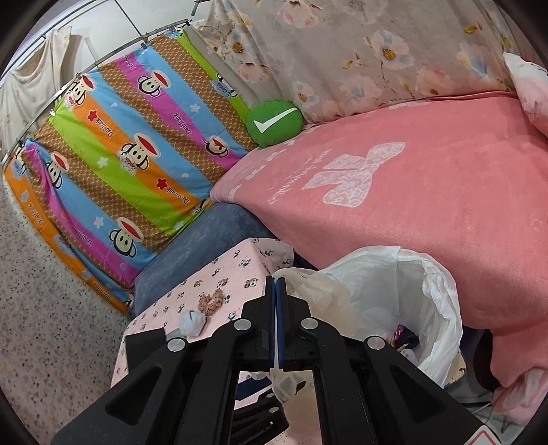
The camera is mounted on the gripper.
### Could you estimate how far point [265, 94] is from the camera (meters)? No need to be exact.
1.15 m

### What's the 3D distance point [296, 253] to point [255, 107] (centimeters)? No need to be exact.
102 cm

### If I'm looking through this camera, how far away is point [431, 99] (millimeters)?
534 mm

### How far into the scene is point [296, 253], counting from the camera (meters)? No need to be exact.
0.73 m

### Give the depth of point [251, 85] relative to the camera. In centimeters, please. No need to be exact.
110 cm

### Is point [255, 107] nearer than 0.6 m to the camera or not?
no

